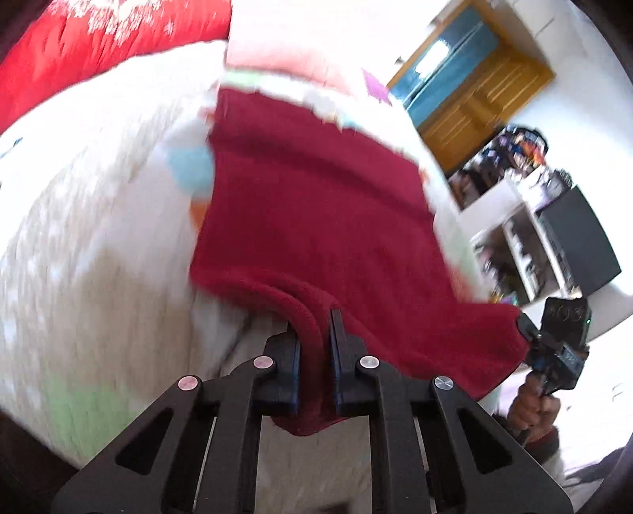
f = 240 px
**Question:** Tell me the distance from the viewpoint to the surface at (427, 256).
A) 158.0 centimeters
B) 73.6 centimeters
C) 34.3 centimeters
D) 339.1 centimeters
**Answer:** C)

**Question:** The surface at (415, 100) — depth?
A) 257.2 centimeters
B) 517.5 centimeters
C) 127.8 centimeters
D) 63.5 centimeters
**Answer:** A)

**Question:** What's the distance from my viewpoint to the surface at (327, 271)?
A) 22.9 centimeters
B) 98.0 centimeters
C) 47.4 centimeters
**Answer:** A)

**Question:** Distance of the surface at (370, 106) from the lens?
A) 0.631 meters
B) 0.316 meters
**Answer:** A)

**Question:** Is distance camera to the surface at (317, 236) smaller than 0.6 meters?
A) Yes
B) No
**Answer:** A)

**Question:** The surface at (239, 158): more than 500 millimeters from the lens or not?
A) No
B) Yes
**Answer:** A)

